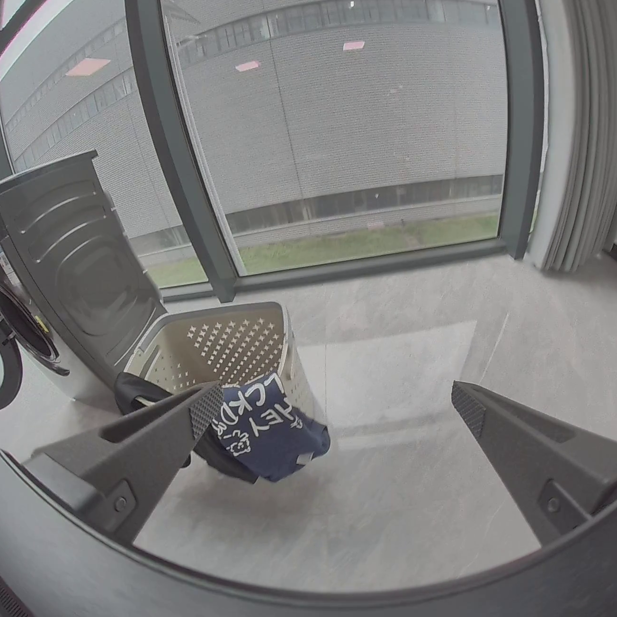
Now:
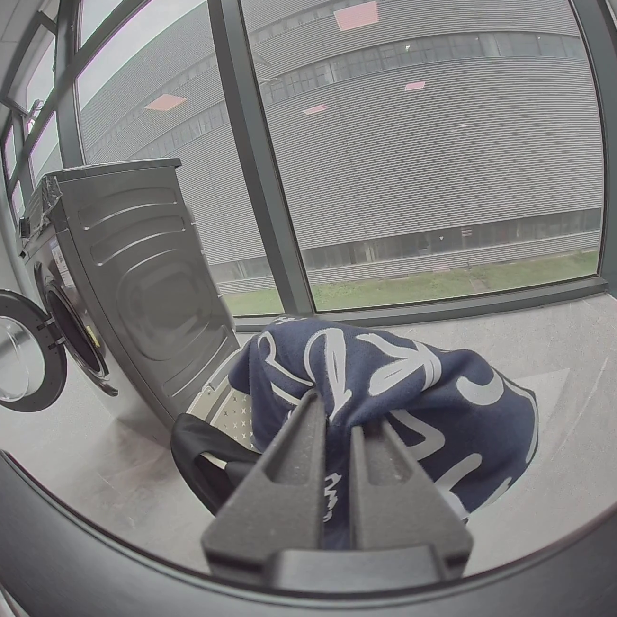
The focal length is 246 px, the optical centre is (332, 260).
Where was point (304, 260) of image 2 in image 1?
[228, 226]
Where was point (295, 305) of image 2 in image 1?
[217, 273]
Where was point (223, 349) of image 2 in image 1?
[152, 318]
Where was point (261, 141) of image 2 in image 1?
[172, 118]
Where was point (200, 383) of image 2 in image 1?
[133, 348]
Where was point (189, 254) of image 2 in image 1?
[111, 235]
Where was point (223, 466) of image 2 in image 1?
[152, 406]
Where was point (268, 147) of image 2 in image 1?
[180, 123]
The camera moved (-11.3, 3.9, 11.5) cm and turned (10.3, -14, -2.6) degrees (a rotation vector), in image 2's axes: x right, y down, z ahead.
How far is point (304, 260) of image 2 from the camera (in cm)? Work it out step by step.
Match in image 1: (228, 226)
Lens distortion: too large to triangulate
Estimated depth ≈ 113.0 cm
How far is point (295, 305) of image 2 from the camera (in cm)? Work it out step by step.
Match in image 1: (217, 273)
Lens distortion: too large to triangulate
Estimated depth ≈ 103.9 cm
